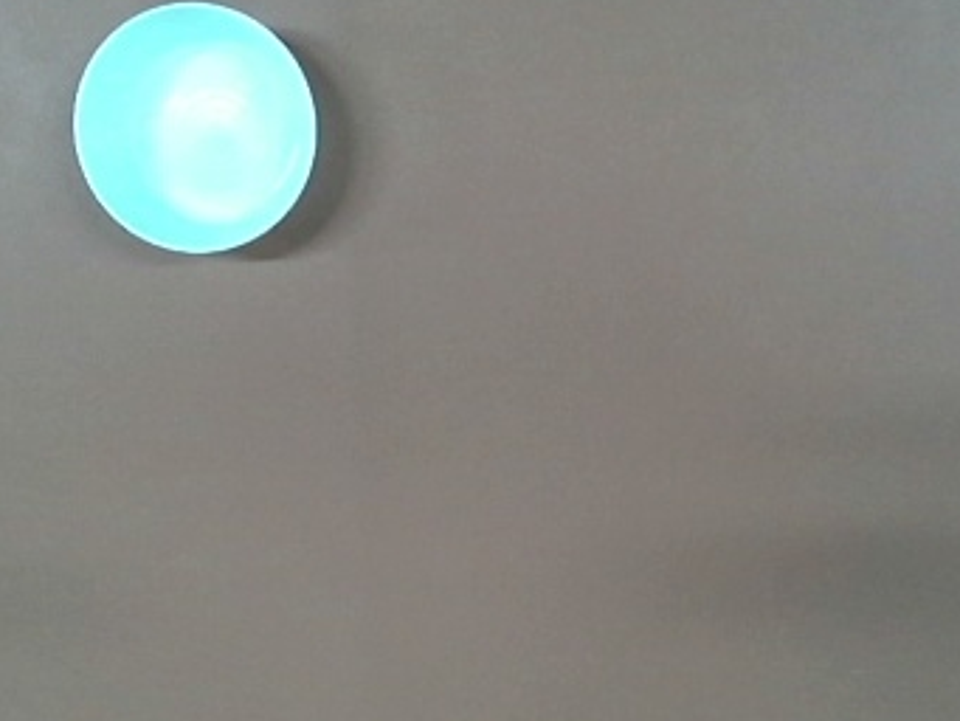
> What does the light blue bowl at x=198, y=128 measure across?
roughly 11.8 cm
